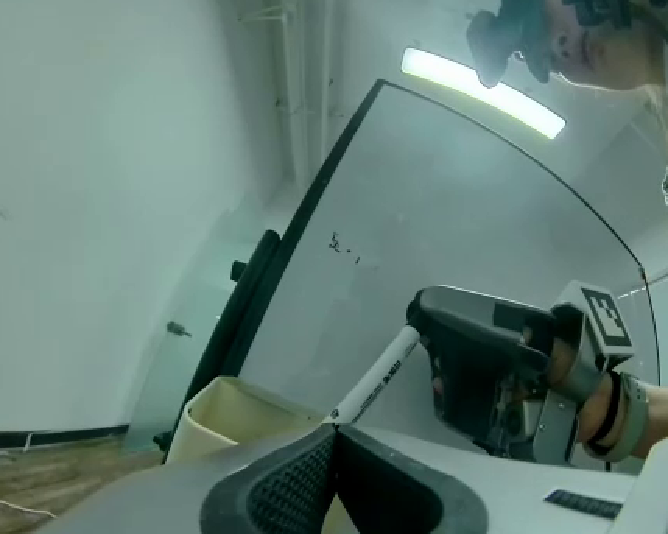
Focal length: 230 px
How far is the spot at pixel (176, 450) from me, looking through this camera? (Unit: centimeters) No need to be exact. 9 centimeters.
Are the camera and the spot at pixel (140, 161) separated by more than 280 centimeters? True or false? False.
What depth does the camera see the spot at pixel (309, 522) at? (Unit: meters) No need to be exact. 0.06 meters.
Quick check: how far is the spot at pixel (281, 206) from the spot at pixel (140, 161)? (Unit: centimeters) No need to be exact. 191 centimeters.
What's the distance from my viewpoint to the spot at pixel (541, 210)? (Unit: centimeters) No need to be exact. 45 centimeters.
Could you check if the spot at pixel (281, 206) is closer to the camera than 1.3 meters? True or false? False.
